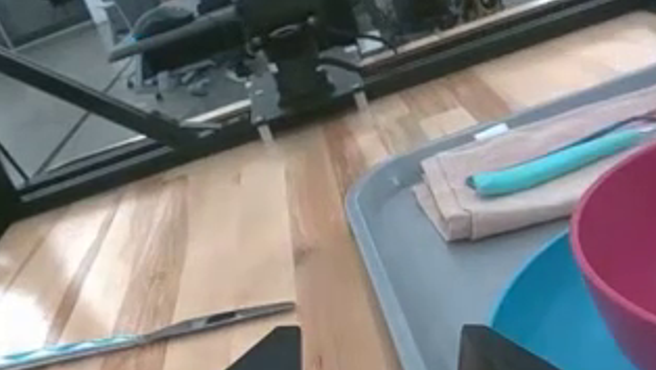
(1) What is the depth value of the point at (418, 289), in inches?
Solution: roughly 15.5 in
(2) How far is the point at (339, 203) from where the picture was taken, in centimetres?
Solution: roughly 54.0 cm
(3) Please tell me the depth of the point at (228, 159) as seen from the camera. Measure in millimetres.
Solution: roughly 716 mm
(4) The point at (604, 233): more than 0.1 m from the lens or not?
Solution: yes
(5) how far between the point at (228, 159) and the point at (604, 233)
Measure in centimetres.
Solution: roughly 50.4 cm
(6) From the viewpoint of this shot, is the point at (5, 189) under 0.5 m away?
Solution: no
